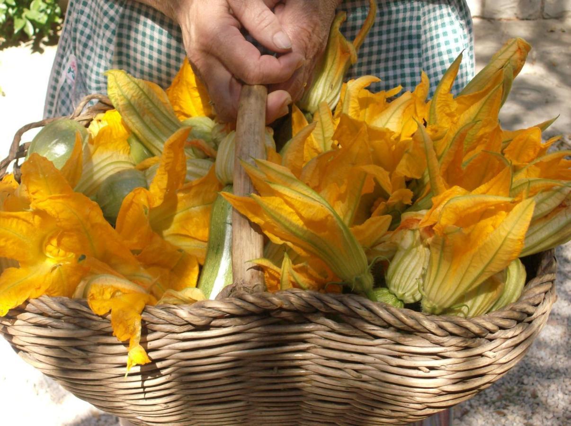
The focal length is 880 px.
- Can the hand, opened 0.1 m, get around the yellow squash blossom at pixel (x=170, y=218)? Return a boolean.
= True
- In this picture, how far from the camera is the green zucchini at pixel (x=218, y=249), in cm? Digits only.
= 83.7
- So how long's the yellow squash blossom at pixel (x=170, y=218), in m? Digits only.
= 0.150
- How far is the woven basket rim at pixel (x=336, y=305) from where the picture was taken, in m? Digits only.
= 0.725
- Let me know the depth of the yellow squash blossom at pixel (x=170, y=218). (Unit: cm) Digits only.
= 85.5
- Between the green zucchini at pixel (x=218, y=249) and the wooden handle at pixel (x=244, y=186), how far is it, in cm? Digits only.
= 7.8
